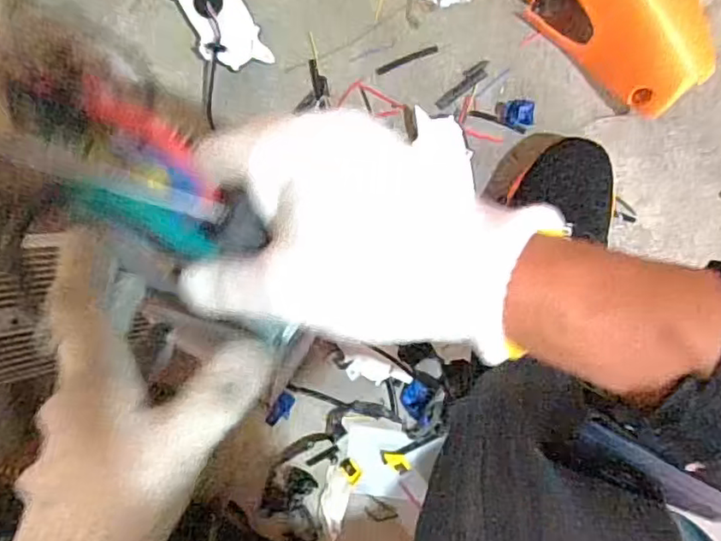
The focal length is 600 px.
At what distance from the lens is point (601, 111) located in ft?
1.899

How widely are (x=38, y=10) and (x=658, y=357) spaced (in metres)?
0.659

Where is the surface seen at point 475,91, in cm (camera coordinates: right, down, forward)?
(11.4, -17.7, 58.9)

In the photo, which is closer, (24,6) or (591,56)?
(591,56)

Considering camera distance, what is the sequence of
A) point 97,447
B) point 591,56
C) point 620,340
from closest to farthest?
point 620,340, point 97,447, point 591,56

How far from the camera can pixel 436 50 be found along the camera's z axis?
0.590 meters

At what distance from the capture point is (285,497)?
662mm

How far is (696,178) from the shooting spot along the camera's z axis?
57.9 cm

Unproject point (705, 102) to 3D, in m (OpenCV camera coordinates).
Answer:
(0.332, -0.162, 0.567)

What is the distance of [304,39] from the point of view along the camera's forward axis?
601mm

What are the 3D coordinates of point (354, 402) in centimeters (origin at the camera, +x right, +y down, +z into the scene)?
(-0.5, 14.1, 64.5)

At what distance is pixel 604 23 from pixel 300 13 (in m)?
0.284

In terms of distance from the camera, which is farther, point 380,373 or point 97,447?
point 380,373

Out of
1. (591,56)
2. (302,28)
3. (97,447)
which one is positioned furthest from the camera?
(302,28)

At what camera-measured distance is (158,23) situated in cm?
60.1

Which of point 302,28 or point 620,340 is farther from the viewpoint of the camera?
point 302,28

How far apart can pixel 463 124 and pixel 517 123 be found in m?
0.051

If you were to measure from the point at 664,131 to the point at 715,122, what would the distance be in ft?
0.167

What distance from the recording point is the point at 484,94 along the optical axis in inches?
23.15

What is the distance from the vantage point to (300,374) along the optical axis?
0.649 metres

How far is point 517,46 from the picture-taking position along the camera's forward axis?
579 mm

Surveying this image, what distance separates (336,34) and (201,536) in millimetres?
541

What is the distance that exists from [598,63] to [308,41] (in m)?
0.278
